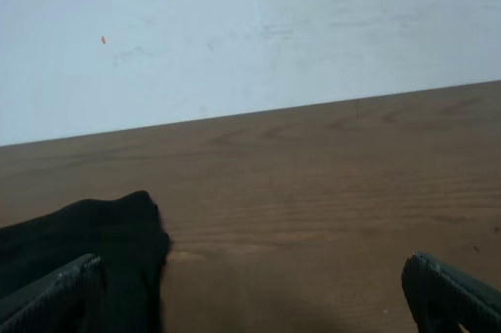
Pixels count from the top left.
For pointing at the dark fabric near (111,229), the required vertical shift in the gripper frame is down.
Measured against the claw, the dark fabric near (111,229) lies left.
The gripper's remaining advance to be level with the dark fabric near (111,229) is 7 inches.
